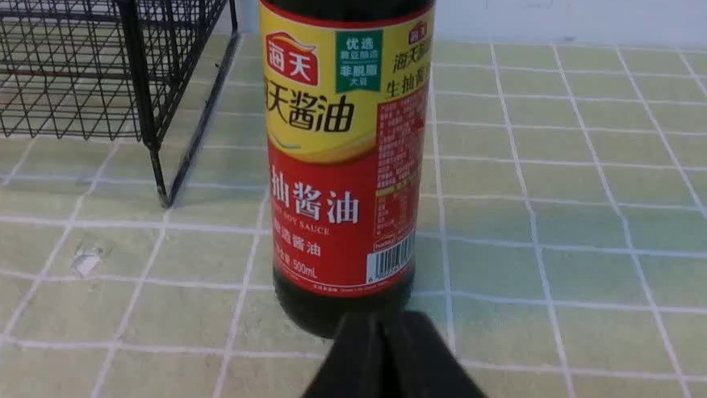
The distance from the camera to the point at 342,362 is 0.10 metres.
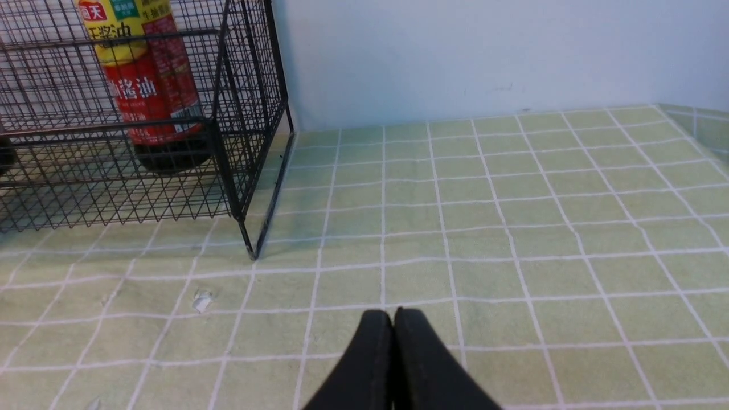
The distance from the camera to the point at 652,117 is 0.56 metres.
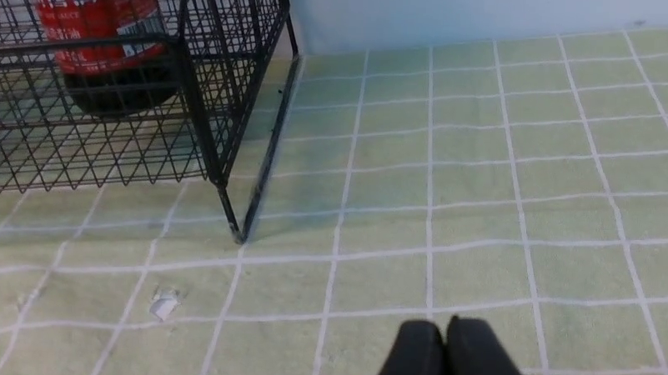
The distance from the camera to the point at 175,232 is 0.43 metres.
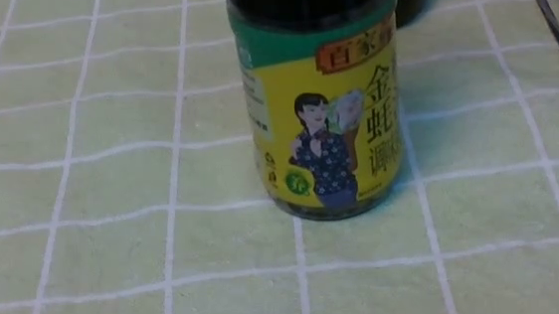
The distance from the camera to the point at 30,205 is 0.37 metres.
